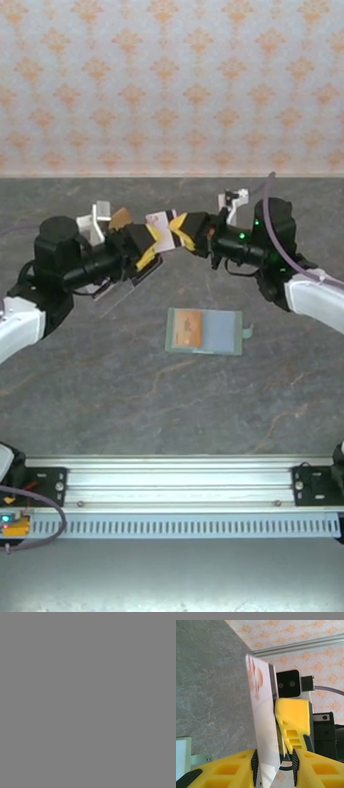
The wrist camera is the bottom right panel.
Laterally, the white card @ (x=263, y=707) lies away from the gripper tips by 0.3 inches left.
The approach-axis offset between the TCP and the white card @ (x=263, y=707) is 0.6 inches.
